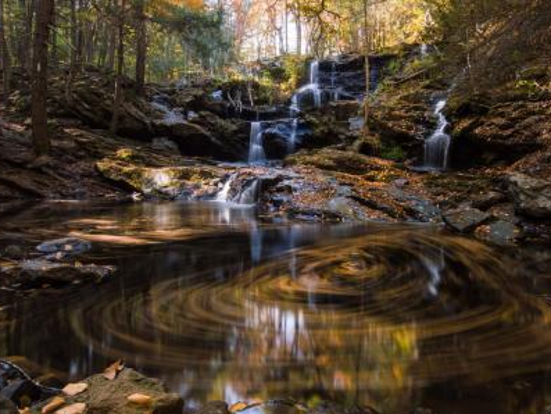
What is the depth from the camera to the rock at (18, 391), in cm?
265.4
